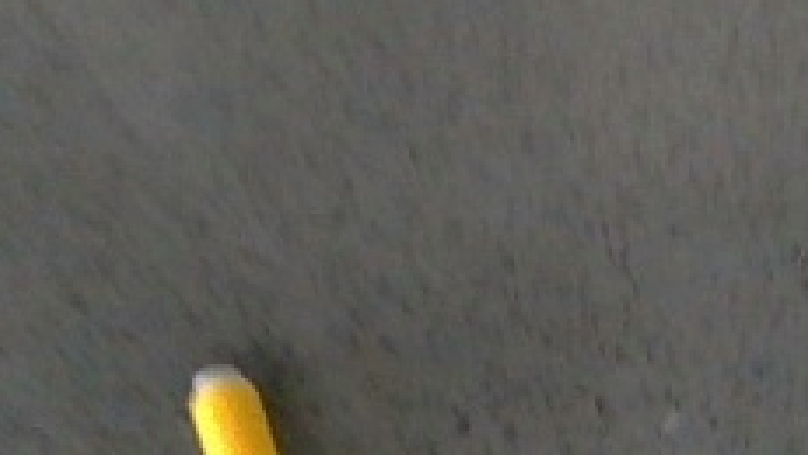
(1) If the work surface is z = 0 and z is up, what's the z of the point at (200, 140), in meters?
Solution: The point at (200, 140) is 0.000 m above the work surface.
